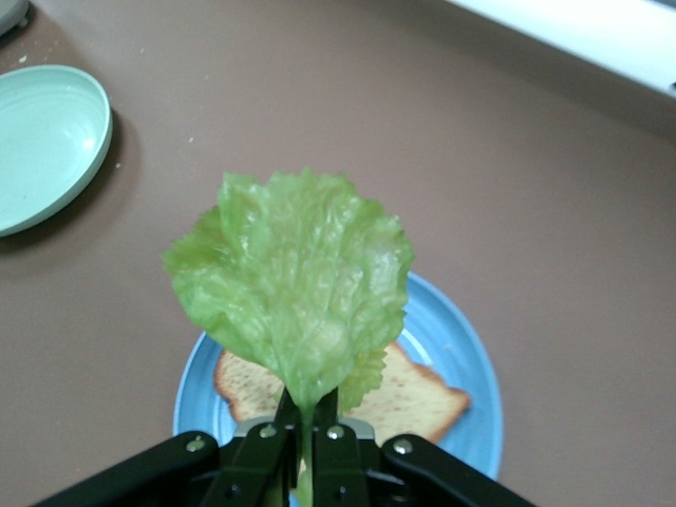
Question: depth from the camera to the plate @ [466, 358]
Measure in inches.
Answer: 10.1 in.

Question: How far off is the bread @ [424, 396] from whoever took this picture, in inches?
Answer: 9.7 in.

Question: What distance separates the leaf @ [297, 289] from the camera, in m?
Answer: 0.138 m.

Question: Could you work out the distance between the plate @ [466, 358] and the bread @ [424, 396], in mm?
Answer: 37 mm.

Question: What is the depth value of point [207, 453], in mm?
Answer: 108 mm.

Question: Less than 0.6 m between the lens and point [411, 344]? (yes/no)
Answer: Yes.

